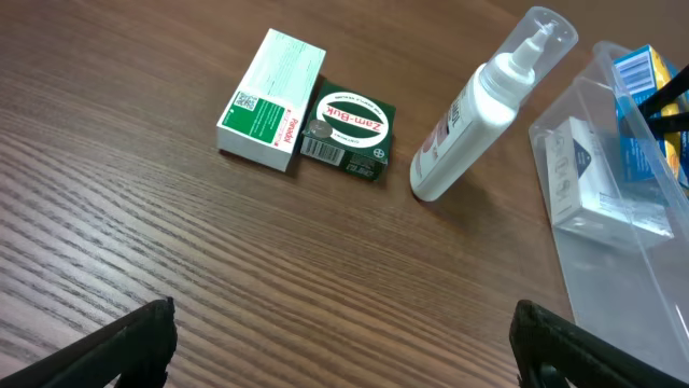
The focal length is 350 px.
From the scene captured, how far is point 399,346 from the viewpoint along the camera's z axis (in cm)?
21.0

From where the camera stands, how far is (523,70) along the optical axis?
0.625 feet

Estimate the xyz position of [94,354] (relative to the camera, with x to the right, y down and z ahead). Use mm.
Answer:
(-48, 30, 66)

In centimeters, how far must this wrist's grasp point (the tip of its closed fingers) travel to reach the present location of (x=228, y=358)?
11.6

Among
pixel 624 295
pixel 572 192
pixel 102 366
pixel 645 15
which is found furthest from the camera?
pixel 645 15

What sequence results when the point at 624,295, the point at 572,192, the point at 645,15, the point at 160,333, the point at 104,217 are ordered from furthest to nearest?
the point at 645,15 → the point at 572,192 → the point at 624,295 → the point at 104,217 → the point at 160,333

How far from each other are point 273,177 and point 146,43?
155 millimetres

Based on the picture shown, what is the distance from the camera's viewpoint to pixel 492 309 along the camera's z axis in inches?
9.55

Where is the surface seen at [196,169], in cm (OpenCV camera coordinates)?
(-9.8, -1.7, 23.1)

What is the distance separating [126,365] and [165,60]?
0.260 meters

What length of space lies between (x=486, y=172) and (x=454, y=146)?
4.32 inches

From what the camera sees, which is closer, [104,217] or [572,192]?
[104,217]

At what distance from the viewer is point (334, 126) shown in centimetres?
25.5

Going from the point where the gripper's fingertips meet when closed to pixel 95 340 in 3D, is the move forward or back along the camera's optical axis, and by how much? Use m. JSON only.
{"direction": "back", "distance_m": 0.026}

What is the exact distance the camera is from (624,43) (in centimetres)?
51.8

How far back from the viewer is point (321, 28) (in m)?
0.356

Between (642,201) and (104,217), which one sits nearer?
(104,217)

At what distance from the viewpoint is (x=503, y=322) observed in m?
0.239

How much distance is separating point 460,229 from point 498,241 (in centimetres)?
3.5

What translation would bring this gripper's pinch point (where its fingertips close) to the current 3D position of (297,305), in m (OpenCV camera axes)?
(-0.027, 0.031, 0.110)

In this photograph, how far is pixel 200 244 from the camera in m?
0.207

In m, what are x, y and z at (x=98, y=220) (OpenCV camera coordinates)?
(-0.140, 0.015, 0.196)

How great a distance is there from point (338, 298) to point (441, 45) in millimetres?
330

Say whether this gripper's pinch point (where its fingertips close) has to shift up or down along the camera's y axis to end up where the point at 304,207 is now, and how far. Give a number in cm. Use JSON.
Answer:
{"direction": "up", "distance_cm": 2.5}

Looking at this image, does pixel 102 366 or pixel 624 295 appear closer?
pixel 102 366

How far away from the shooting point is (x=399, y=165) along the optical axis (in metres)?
0.288
